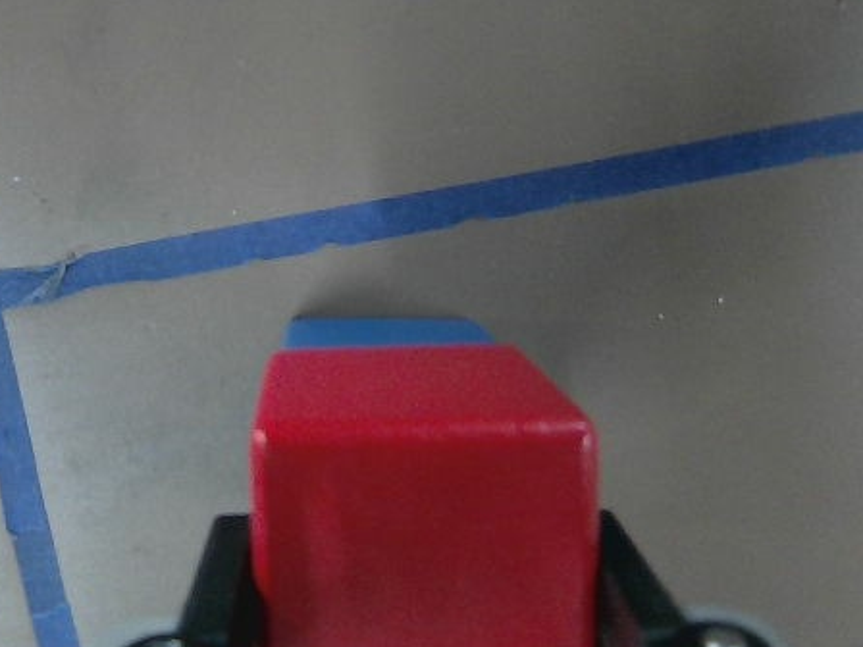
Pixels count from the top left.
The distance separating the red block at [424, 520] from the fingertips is 2.8 cm.
